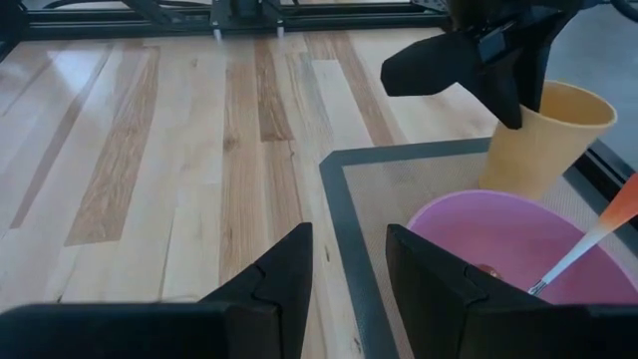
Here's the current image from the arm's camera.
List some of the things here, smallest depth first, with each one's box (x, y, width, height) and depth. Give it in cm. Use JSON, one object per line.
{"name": "pink bowl", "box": [408, 190, 230, 114], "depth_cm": 24.2}
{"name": "gray baking mat", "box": [322, 140, 316, 219], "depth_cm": 33.9}

